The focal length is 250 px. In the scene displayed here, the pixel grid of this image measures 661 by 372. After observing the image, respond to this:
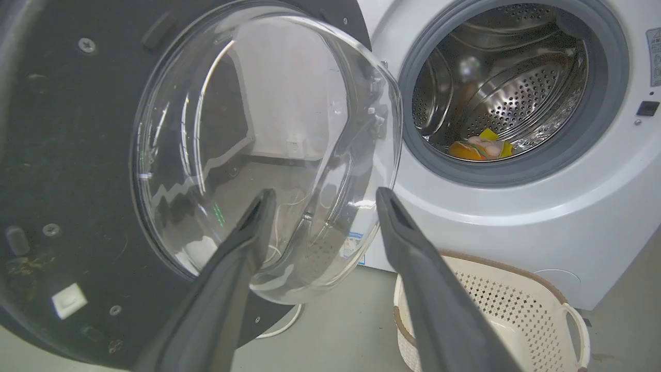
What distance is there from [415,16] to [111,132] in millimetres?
434

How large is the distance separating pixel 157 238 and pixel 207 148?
8.1 centimetres

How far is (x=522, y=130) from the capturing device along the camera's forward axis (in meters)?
0.656

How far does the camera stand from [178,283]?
213 mm

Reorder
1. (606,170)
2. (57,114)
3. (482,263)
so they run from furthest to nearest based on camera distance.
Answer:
(482,263) > (606,170) > (57,114)

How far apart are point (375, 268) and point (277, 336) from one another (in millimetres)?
312

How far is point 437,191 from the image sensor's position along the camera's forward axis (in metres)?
0.537

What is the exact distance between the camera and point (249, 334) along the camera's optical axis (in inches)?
12.08

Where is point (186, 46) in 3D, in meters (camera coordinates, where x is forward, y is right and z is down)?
(0.175, -0.102, -0.095)

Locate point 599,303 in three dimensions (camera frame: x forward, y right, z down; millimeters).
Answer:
(524, 602, 274)

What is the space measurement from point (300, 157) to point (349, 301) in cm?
54.6

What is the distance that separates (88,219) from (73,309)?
6.2 centimetres

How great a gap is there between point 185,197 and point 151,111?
64 millimetres

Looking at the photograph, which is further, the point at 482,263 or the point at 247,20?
the point at 482,263

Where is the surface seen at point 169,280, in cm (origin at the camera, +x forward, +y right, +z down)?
(20.7, -13.3, 8.4)

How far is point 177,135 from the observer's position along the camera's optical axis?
177 mm

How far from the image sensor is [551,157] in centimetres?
43.7

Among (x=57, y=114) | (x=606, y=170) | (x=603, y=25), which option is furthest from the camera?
(x=606, y=170)

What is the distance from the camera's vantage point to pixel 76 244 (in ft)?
0.505

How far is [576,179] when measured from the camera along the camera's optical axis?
433 mm

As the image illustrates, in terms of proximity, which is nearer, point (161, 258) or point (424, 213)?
point (161, 258)

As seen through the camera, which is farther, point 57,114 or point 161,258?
point 161,258

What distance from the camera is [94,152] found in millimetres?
152
